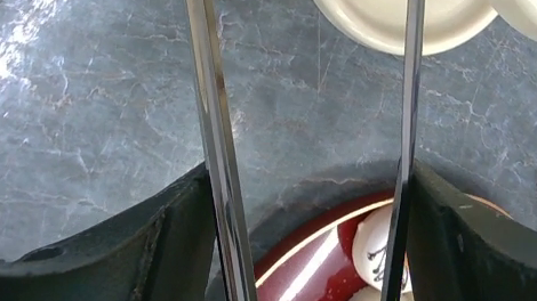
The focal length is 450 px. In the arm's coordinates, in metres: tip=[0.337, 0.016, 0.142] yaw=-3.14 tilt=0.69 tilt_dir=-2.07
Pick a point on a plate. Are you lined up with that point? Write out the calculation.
Plate: pixel (309, 259)
Where the gripper would land, going straight down: (230, 90)
Offset right in the image ≈ 0.050 m
Offset up in the image ≈ -0.126 m
Image right, in the arm's axes = (cos(yaw), sin(yaw)) = (cos(-3.14), sin(-3.14)) = (-1.000, -0.002)
Image up, in the arm's axes = (-sin(yaw), cos(yaw)) = (0.002, -1.000)
Move = offset right · image right + offset up · image up = 0.050 · (-1.000, -0.002) + (-0.126) · (0.002, -1.000) = (-0.050, 0.126) m
Goal = tip + move = (0.337, 0.016) + (-0.050, 0.126) = (0.287, 0.142) m
Distance to move = √((-0.050)² + 0.126²) = 0.136 m
Lined up (within 0.02 m)? 0.136 ≥ 0.02, so no
